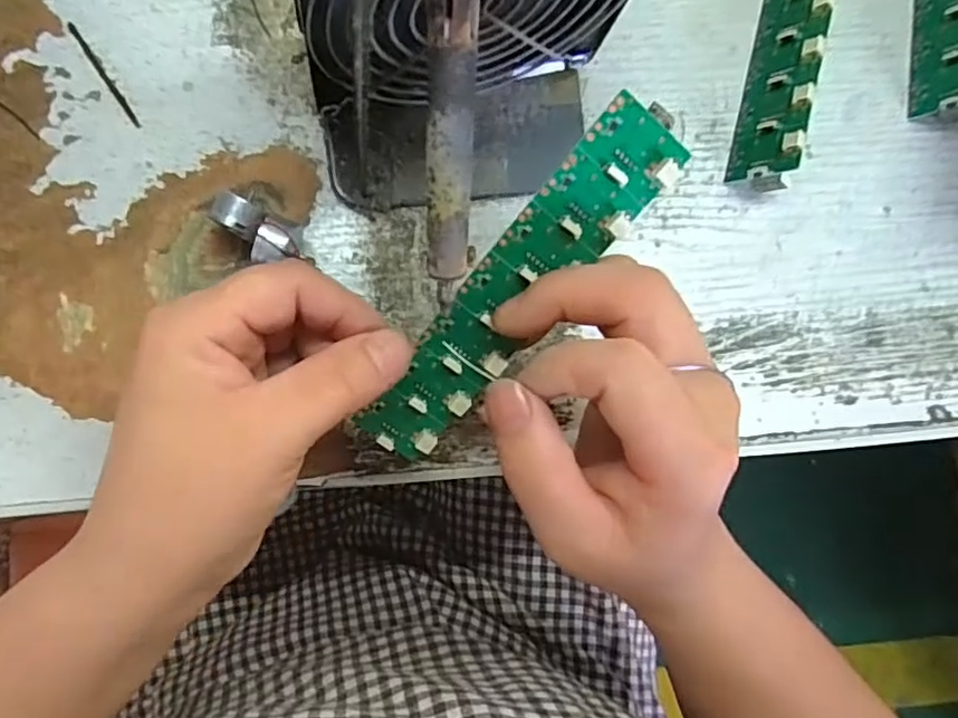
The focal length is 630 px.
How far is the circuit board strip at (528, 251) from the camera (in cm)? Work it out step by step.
Edges: (666, 113), (383, 450)
Real size ≈ 14.8 cm
Size in pixels = √((666 - 383)² + (450 - 113)²) = 440 px
Distance = focal length · real size / size in pixels = 630 · 14.8 / 440 = 21.2 cm
